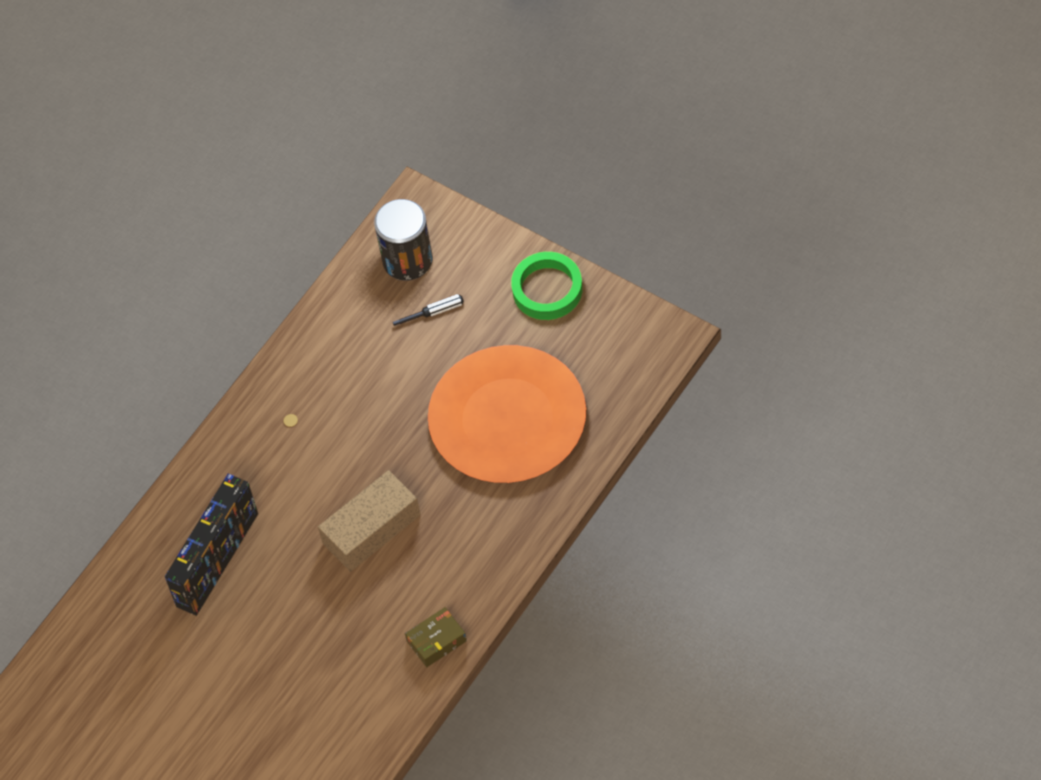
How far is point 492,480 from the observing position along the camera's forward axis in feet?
13.983

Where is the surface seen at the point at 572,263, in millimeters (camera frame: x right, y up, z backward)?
(74, 183, -4424)

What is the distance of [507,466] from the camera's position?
14.037ft

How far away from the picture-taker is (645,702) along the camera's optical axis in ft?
16.829

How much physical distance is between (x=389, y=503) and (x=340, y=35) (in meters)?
1.868

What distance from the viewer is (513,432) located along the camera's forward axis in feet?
14.149

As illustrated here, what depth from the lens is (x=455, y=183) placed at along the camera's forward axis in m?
5.687

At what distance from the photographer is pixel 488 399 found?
4343 mm

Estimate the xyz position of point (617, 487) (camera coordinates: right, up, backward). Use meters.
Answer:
(0.168, -0.170, -5.339)

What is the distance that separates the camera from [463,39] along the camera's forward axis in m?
5.852

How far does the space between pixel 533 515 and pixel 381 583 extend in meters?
0.232

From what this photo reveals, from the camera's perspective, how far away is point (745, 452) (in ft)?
17.567

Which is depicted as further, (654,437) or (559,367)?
(654,437)

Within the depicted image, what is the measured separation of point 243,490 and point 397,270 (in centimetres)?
43.9

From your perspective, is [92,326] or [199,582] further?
[92,326]

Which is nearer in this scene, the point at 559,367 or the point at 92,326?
the point at 559,367

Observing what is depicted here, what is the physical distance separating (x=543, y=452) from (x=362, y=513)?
0.272 metres
